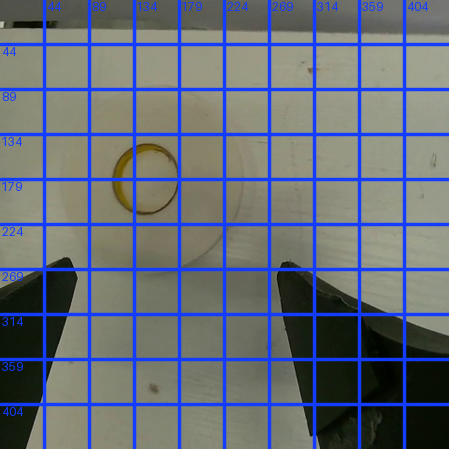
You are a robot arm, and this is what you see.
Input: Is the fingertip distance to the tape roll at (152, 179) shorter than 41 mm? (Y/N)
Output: N
